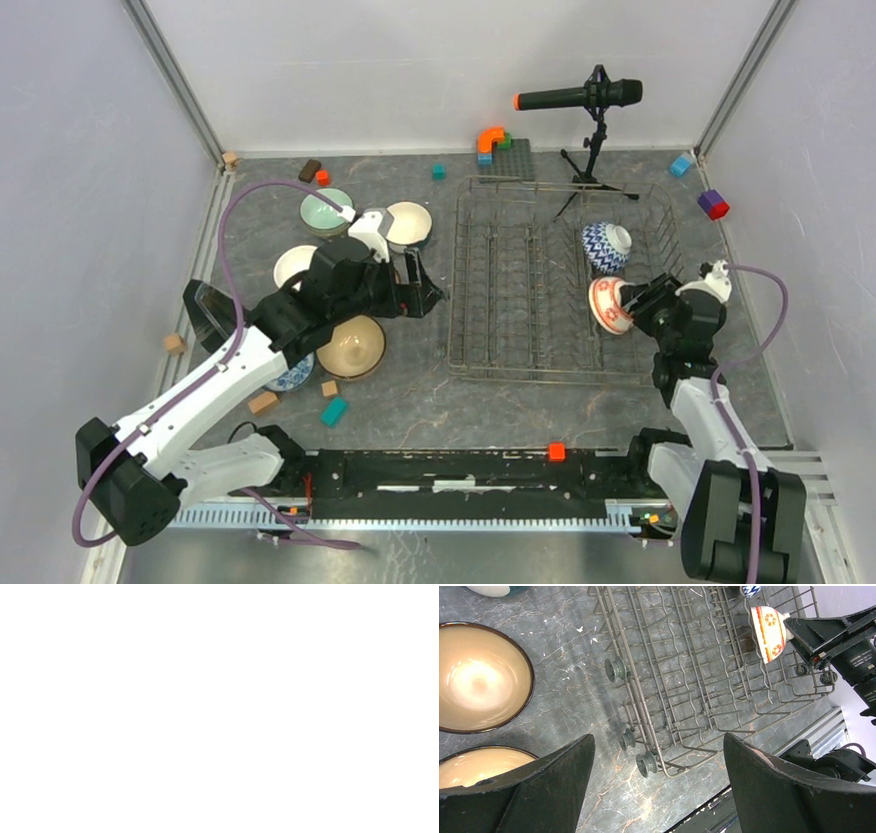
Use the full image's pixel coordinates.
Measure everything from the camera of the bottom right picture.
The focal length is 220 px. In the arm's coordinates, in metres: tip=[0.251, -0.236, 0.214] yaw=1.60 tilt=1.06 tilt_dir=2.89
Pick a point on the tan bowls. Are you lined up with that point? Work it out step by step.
Tan bowls: at (483, 676)
Going straight down, the gripper lands at: (596, 737)
Offset right in the image ~ -0.139 m
Offset up in the image ~ 0.072 m
Image right, in the arm's axes = (cos(yaw), sin(yaw)) = (cos(1.60), sin(1.60)) = (-0.029, 1.000)
Image up, in the arm's axes = (-sin(yaw), cos(yaw)) = (-1.000, -0.029)
Move = offset right * image right + offset up * image up = -0.139 * (-0.029, 1.000) + 0.072 * (-1.000, -0.029) = (-0.068, -0.141) m
Goal = tip + move = (0.251, -0.236) + (-0.068, -0.141) = (0.183, -0.377) m
Distance to move = sqrt((-0.068)**2 + (-0.141)**2) = 0.157 m
Lined up (within 0.02 m)? 0.157 >= 0.02, so no
